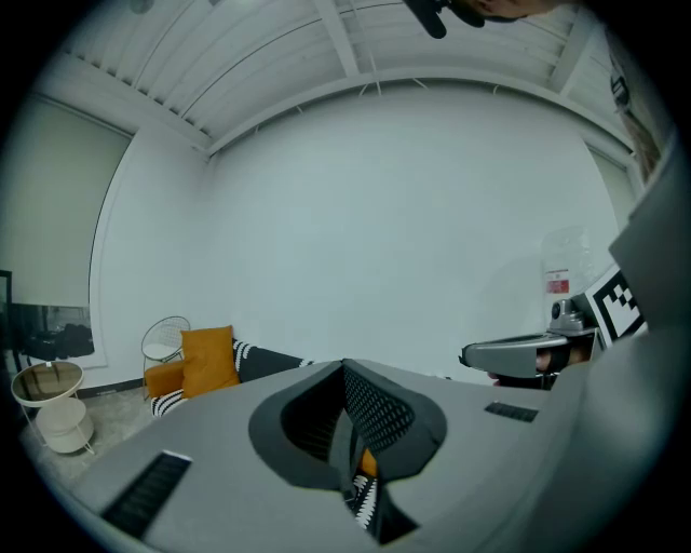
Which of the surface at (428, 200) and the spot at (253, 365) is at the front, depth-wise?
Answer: surface at (428, 200)
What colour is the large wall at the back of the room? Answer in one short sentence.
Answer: The large wall is white.
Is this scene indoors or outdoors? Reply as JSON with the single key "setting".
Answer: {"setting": "indoors"}
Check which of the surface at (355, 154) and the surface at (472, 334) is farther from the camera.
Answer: surface at (355, 154)
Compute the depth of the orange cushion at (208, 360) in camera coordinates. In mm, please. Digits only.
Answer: 827
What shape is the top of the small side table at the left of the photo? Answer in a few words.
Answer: Round
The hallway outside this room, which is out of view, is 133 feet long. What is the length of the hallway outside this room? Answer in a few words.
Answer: 133 feet
